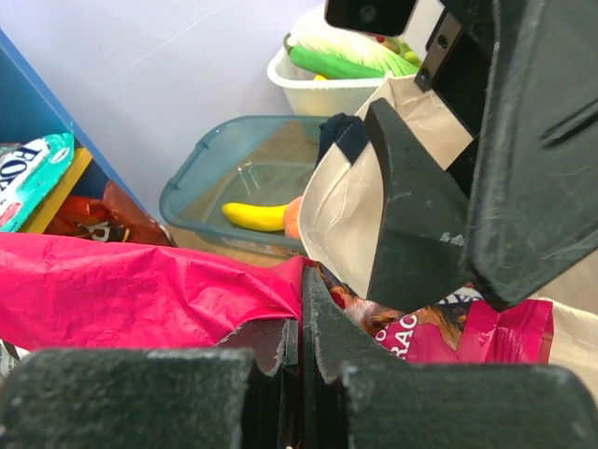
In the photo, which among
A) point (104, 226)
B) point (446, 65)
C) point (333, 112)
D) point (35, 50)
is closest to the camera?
point (446, 65)

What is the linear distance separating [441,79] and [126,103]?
0.554m

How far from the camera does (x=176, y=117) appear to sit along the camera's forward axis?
680 mm

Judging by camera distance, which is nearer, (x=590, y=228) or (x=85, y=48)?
(x=590, y=228)

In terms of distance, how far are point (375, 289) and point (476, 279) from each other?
9.3 cm

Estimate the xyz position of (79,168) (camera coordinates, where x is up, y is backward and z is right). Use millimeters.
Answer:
(53, -383, -207)

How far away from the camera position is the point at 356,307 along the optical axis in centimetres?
14.8

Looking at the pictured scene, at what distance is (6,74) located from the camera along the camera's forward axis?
0.336 metres

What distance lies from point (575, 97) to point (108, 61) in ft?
2.052

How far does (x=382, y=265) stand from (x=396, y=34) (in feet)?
0.385

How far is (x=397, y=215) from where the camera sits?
0.184 meters

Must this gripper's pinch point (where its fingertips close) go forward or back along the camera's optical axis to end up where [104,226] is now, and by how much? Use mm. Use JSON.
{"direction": "forward", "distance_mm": 243}

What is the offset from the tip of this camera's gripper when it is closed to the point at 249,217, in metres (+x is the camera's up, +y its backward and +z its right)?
(0.029, -0.472, -0.077)

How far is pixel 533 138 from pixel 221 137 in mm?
668

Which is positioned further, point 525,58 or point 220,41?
point 220,41

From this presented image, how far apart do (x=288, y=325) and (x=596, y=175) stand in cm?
7.4

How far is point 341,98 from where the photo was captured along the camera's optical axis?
23.58 inches

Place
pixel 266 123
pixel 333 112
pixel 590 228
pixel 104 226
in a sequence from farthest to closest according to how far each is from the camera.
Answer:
1. pixel 266 123
2. pixel 333 112
3. pixel 104 226
4. pixel 590 228

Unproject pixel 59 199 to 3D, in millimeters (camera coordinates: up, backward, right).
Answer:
(22, -356, -211)

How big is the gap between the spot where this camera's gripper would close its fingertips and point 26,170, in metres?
0.299

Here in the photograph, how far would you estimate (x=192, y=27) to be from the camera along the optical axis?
0.642m

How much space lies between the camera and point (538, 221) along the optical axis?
8.1 centimetres

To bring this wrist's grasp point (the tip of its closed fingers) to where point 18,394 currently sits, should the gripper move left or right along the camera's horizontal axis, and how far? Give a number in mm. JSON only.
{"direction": "left", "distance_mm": 23}

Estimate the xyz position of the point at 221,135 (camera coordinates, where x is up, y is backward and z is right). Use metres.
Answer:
(0.157, -0.712, -0.135)

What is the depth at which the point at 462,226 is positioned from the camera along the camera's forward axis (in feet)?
0.607

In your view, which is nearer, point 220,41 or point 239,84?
point 220,41

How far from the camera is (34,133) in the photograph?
38.1cm
